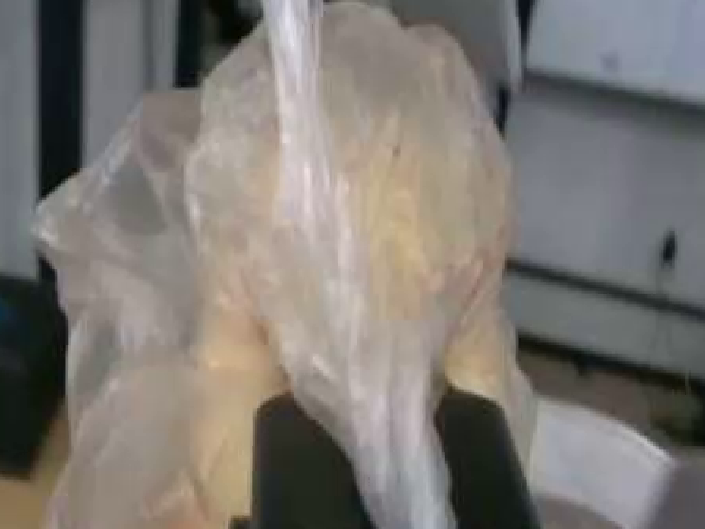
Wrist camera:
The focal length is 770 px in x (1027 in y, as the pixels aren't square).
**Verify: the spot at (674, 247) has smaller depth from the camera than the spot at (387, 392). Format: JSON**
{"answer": false}

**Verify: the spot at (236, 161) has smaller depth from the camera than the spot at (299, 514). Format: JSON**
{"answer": false}

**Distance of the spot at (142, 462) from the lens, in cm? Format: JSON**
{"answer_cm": 13.2}

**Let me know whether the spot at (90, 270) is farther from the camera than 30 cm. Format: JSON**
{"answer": false}

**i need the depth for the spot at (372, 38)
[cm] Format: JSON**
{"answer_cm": 14.5}

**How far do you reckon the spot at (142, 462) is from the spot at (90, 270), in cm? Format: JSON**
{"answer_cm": 3.5}

